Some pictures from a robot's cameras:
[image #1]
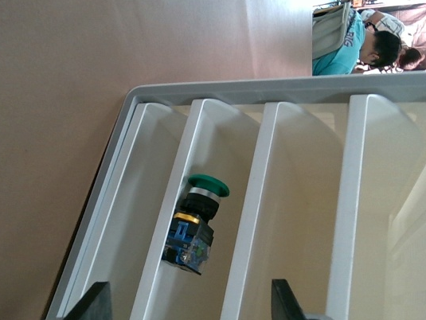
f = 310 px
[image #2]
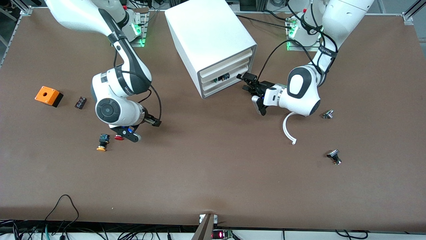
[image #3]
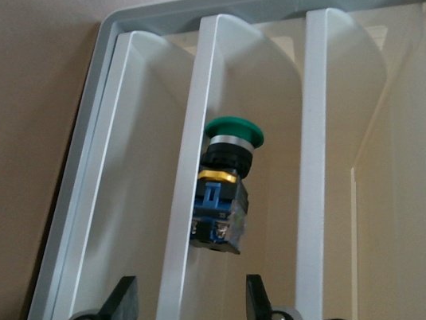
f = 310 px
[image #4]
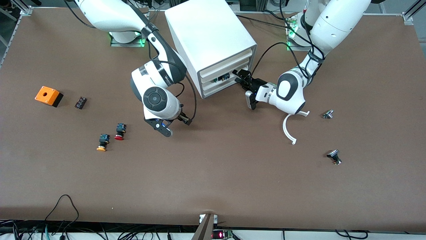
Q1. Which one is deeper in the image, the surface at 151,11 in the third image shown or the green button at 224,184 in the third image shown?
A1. The surface at 151,11 in the third image shown, I'd say.

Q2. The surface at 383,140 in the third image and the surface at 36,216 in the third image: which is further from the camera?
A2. The farther one is the surface at 383,140 in the third image.

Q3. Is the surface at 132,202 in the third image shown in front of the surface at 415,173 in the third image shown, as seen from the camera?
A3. No

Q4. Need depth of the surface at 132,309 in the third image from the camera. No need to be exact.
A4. Estimated at 14 cm.

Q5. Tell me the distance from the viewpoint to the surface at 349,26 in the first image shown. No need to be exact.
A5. I'd estimate 183 cm.

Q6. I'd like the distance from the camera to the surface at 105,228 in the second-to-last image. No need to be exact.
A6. Estimated at 20 cm.

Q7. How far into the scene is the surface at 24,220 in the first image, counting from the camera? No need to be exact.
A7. Its depth is about 23 cm.

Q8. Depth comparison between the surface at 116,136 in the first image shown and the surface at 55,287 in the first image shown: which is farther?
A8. Farther: the surface at 116,136 in the first image shown

